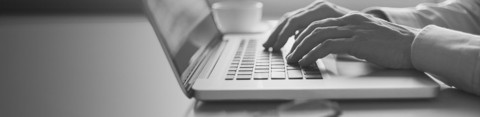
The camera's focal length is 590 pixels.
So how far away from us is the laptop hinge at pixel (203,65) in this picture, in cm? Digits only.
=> 65.5
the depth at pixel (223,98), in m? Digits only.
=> 0.540
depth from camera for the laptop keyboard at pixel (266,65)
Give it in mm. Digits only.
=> 650
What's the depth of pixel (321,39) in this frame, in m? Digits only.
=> 0.637
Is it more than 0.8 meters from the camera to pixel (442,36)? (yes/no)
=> No.
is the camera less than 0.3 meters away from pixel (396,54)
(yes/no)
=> No.
